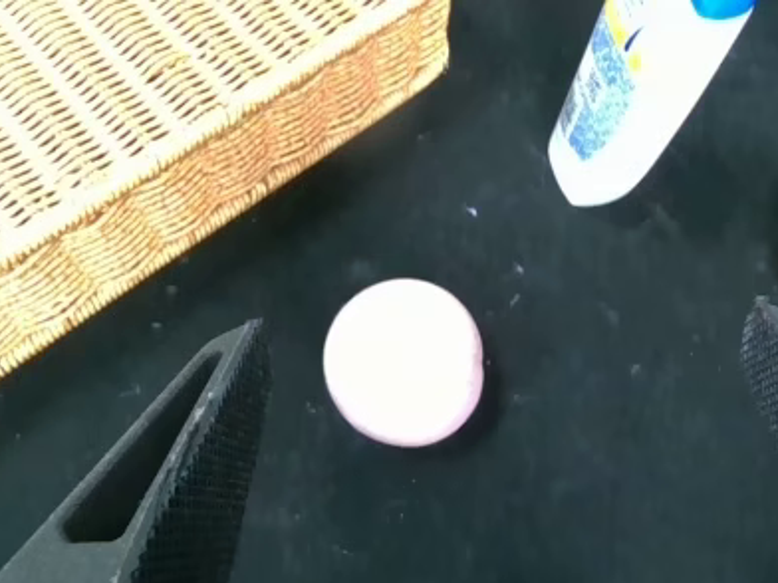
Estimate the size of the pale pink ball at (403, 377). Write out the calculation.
Real size ≈ 6.6 cm
Edges: (403, 280), (403, 445)
Size in pixels = 445 − 280 = 165 px
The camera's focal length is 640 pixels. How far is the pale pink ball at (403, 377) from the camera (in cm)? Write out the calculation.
Distance = focal length × real size / size in pixels = 640 × 6.6 / 165 = 25.6 cm
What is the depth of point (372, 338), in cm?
25.6
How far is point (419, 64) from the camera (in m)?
0.324
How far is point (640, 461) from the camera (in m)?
0.288
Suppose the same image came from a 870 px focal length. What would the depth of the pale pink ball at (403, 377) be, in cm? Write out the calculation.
Distance = focal length × real size / size in pixels = 870 × 6.6 / 165 = 34.8 cm
